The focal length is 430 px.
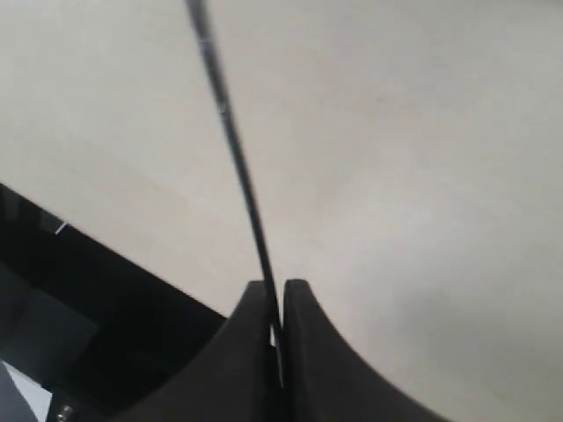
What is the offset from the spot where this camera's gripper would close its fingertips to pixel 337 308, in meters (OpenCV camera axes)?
(0.024, 0.015, 0.055)

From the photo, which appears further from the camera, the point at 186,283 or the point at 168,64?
the point at 186,283

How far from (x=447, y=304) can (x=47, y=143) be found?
174 millimetres

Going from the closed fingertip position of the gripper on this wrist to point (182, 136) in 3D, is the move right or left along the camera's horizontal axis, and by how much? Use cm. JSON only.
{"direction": "left", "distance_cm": 3.7}

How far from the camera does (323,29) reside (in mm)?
137

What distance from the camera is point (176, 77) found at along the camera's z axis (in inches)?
6.21

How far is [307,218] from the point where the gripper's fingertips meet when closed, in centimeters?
5.0

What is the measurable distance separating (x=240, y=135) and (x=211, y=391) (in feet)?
0.348

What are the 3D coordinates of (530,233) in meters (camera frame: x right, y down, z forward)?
(0.081, 0.013, 0.142)

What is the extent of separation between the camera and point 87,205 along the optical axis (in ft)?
0.630

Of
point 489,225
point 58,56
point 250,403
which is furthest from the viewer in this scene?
point 58,56

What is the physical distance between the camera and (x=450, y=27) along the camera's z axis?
127mm

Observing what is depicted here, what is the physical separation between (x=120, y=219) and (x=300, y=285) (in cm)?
11.0

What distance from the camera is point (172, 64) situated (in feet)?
0.512

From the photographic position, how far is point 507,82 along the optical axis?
5.02 inches

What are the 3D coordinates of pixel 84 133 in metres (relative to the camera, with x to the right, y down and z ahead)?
(-0.080, -0.024, 0.178)

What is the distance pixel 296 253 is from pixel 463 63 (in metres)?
0.089

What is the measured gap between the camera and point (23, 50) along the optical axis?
17.2 cm

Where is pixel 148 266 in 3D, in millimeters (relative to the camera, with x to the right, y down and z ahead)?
(-59, 33, 196)

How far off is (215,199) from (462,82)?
0.319 ft

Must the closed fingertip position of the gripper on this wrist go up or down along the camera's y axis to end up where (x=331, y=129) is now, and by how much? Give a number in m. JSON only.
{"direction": "up", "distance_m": 0.054}

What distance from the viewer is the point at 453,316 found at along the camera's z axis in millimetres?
161

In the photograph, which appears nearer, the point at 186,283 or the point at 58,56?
the point at 58,56

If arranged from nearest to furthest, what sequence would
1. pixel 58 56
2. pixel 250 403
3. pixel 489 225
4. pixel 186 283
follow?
pixel 250 403 → pixel 489 225 → pixel 58 56 → pixel 186 283

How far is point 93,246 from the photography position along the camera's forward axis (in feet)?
0.661

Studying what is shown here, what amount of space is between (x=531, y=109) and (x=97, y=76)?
150 mm

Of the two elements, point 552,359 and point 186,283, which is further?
point 186,283
